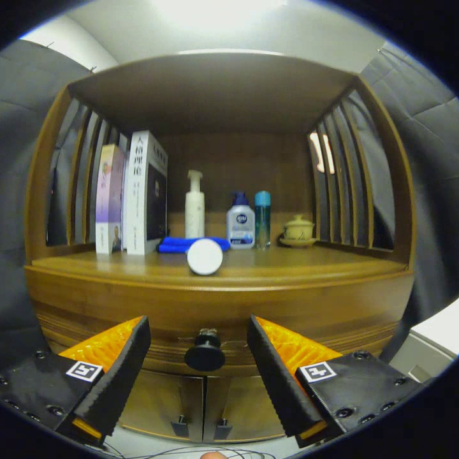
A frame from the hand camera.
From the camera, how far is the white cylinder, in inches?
8.3 inches
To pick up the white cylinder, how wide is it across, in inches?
1.5 inches
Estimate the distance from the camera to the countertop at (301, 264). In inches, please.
10.3 inches
